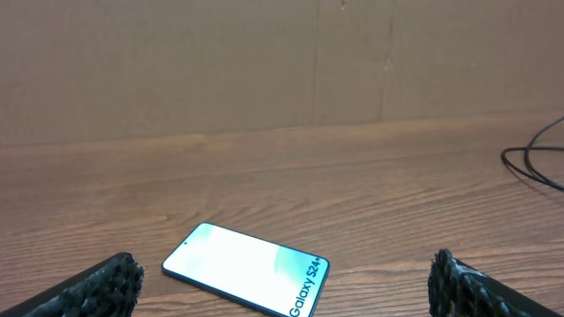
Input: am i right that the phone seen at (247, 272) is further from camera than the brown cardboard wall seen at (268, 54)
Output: no
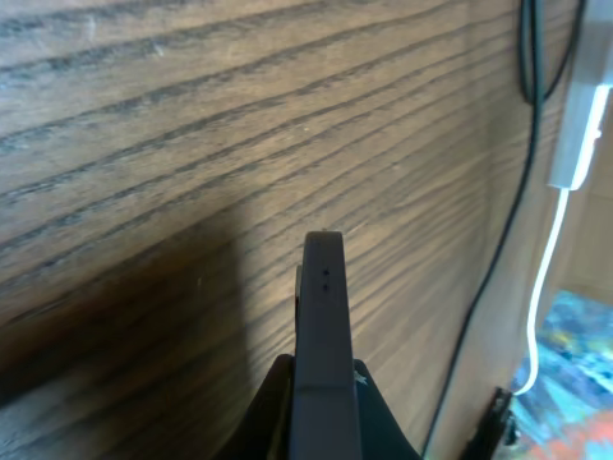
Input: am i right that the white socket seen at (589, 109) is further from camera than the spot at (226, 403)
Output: yes
